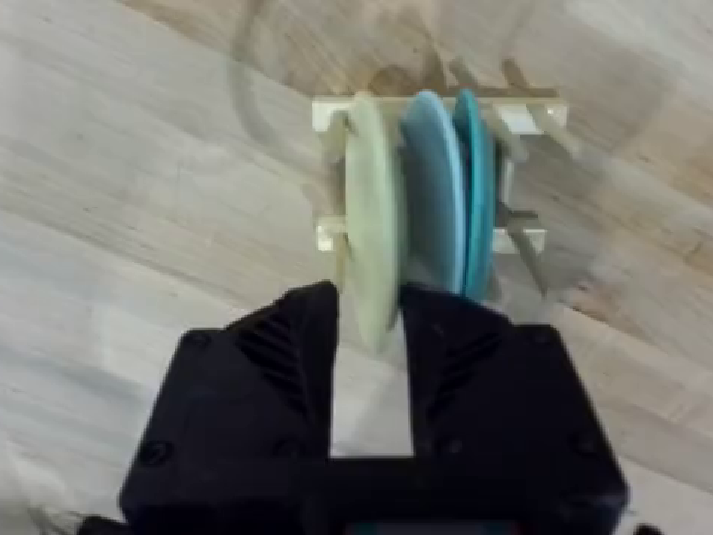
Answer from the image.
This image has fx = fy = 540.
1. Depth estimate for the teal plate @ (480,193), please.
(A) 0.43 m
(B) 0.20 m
B
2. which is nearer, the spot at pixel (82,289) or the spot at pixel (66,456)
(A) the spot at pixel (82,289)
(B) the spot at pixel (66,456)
A
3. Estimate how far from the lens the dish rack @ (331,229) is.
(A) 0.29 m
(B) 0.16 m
A
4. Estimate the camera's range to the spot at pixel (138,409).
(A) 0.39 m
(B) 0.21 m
A
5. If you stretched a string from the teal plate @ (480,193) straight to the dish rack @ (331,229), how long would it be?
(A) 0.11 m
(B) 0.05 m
A
